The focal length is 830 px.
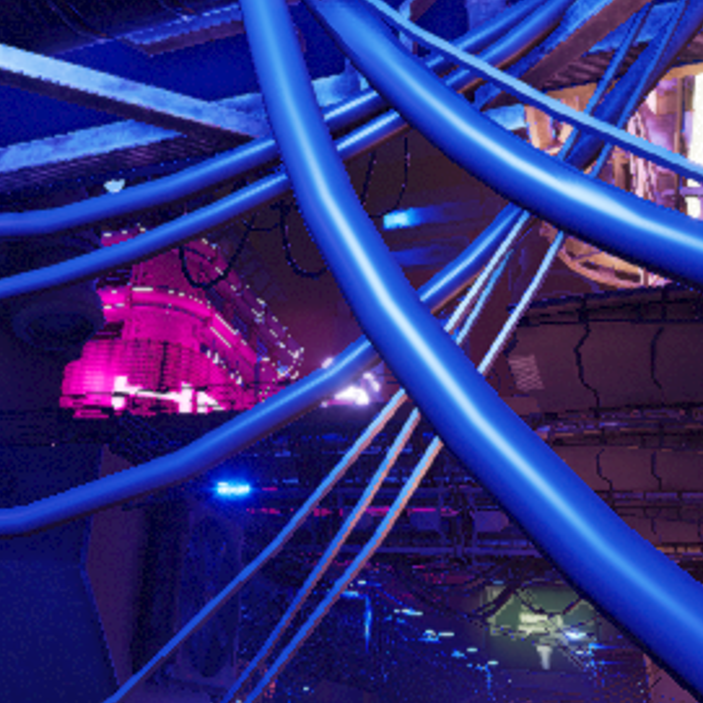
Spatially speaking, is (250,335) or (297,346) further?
(297,346)

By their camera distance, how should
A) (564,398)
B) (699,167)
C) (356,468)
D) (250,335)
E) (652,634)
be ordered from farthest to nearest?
(250,335) → (356,468) → (564,398) → (699,167) → (652,634)

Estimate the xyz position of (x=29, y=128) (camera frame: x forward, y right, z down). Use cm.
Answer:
(522, -220, -152)

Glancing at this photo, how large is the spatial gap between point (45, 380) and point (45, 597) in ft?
27.3

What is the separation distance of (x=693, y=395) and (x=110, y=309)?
46256mm

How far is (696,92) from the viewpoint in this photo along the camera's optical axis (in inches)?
585

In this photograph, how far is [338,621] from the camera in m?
38.3

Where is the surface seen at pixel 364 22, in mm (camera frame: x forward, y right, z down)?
(3232, 44, -1332)

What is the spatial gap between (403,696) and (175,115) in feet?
182

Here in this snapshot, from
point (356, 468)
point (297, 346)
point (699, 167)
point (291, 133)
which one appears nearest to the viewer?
point (699, 167)

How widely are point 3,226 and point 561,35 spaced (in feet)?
9.08

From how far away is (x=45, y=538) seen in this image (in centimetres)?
1912

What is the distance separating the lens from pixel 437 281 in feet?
11.2

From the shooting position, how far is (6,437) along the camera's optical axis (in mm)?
23596

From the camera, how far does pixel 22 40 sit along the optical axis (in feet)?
12.2

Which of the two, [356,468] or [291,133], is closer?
[291,133]

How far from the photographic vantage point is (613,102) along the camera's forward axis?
3498mm

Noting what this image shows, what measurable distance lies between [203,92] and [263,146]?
4.70 feet

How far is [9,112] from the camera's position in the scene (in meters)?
5.48

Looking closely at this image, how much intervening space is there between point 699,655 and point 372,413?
3204 centimetres

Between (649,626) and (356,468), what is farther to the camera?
(356,468)

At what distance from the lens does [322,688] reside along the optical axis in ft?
218

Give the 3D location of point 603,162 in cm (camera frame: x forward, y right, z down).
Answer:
(336, 93, -76)
